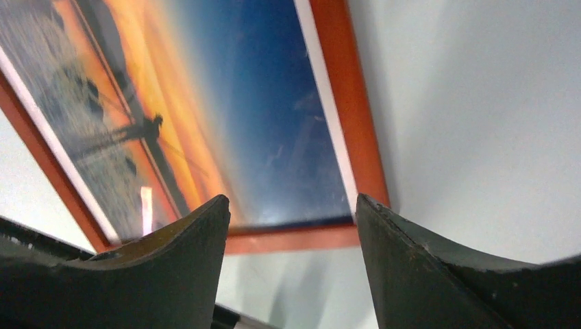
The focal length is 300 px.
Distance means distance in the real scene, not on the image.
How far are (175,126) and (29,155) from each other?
0.21 metres

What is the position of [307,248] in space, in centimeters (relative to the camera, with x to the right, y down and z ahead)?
(1.3, 7.8, 27.7)

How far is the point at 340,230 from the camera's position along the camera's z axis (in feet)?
0.84

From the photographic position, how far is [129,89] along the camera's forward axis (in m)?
0.25

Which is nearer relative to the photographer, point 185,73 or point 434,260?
point 434,260

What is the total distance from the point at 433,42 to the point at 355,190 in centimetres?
11.7

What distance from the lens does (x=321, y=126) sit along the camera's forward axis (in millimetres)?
221

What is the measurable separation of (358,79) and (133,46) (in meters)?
0.18

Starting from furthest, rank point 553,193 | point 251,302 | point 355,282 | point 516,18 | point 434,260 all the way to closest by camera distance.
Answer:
point 251,302
point 355,282
point 553,193
point 516,18
point 434,260

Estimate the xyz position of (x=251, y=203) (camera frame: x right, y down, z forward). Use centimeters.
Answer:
(-3.9, 3.5, 27.4)

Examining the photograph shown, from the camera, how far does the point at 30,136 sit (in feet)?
0.99

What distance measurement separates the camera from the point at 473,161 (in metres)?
0.21

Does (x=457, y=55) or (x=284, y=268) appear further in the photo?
(x=284, y=268)

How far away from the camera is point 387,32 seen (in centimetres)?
18.6

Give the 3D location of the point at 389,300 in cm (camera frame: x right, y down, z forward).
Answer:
(3.2, 4.4, 9.7)

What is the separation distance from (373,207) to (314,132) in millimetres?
114

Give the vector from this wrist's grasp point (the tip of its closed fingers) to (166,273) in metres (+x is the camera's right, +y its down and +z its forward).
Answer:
(-0.032, 0.011, -0.074)

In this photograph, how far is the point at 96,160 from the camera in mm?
301

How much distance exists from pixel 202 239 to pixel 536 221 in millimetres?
237

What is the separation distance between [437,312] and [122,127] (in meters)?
0.29

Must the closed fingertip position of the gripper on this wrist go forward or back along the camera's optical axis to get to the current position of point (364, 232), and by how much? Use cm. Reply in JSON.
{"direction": "back", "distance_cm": 2.1}

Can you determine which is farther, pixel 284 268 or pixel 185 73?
pixel 284 268

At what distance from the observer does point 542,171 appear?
0.648 ft

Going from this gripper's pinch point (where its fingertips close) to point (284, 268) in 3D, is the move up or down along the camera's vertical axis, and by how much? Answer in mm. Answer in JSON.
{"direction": "down", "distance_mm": 88}

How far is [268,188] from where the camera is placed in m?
0.26

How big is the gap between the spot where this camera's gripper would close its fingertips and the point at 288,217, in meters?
0.12

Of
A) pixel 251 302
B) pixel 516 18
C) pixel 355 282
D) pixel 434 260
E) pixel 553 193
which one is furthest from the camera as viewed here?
pixel 251 302
